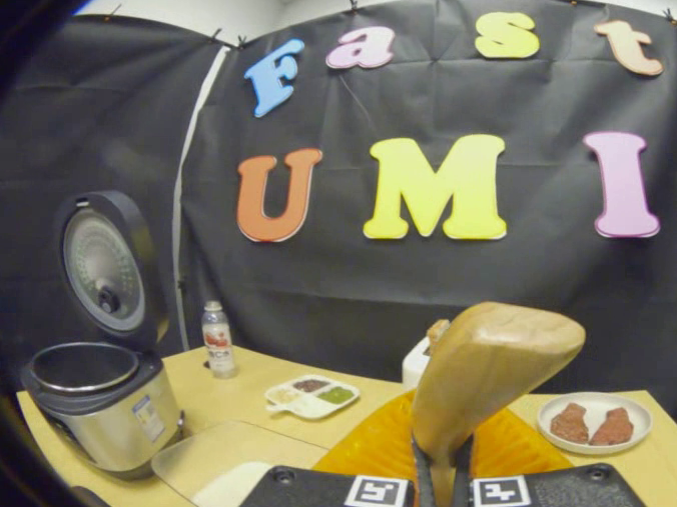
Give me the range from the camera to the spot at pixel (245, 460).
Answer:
Maybe 37.4 cm.
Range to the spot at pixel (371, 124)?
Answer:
The spot at pixel (371, 124) sits about 87.1 cm away.
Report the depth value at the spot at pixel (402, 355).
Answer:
75.6 cm, roughly.
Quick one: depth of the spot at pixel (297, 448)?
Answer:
Roughly 41.7 cm from the viewpoint.
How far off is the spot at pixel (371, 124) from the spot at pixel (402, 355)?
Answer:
Looks like 72.5 cm.
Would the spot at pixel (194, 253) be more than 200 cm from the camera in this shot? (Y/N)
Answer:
N.
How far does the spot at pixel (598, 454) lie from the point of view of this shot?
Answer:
The spot at pixel (598, 454) sits about 25.6 cm away.
